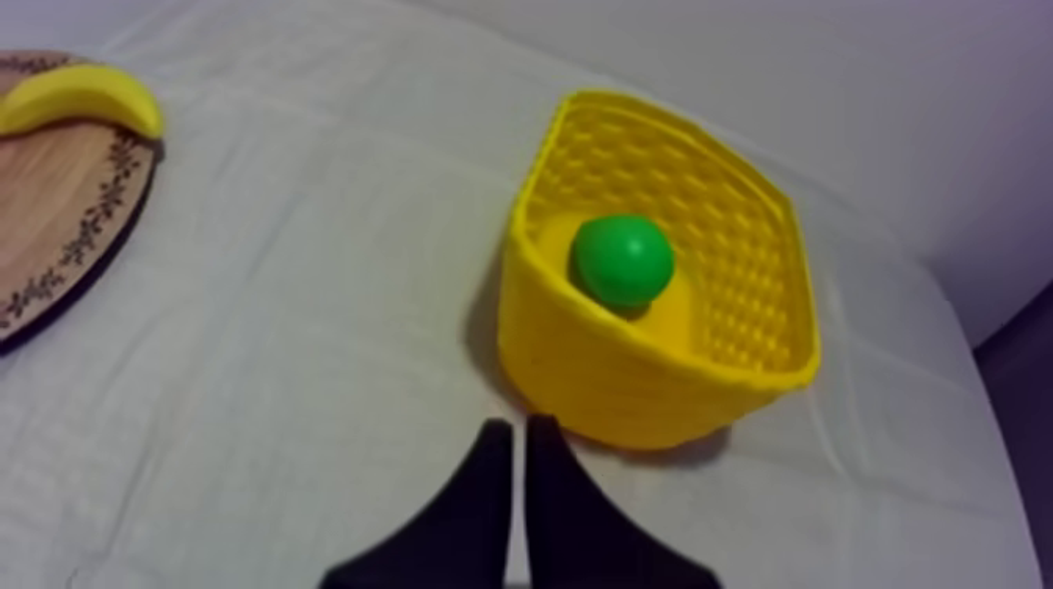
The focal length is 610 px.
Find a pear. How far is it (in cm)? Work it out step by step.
Pixel: (621, 262)
Edge pixels: (574, 261), (673, 261)
Size in pixels = 673 - 574 = 99 px
Real size ≈ 6.1 cm
Depth = focal length · real size / size in pixels = 610 · 6.1 / 99 = 37.6 cm
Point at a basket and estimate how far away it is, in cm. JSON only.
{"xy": [627, 376], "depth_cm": 26.8}
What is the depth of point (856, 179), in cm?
65.9
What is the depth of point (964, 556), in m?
0.39
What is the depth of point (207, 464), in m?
0.24
